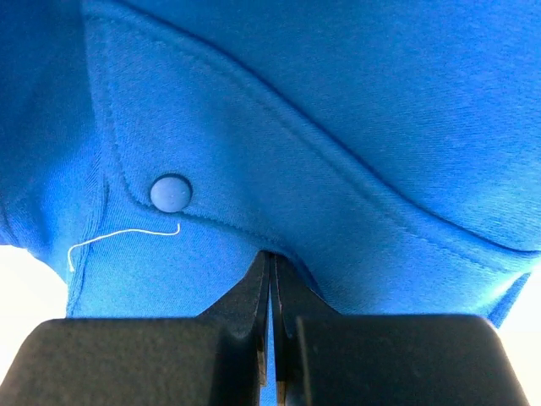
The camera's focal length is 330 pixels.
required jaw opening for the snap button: 1.7 centimeters
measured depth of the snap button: 12.8 centimeters
